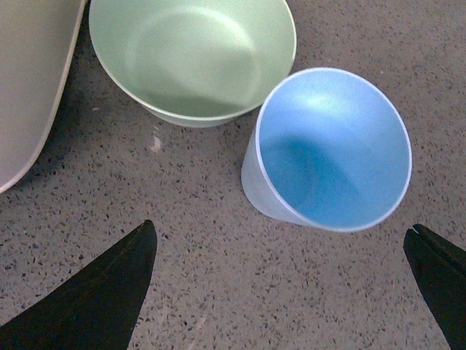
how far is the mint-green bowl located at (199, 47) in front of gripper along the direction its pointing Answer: about 16.0 centimeters
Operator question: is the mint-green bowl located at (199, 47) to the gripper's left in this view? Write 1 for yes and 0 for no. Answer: 1
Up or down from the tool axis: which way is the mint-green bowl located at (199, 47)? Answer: up
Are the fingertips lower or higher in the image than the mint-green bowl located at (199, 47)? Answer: lower
